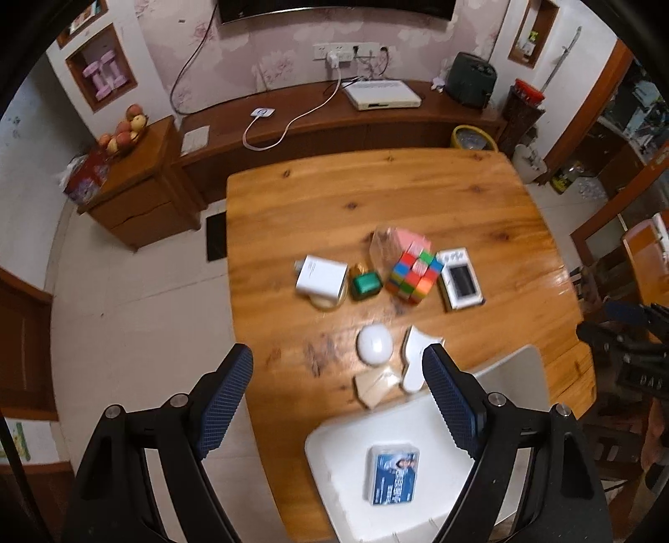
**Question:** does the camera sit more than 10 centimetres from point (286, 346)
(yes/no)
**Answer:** yes

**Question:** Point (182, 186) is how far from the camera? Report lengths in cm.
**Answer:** 93.2 centimetres

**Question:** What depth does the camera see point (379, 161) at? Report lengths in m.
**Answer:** 0.450 metres

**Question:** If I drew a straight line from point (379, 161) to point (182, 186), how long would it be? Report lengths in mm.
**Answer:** 918 millimetres

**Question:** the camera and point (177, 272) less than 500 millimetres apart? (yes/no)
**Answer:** no

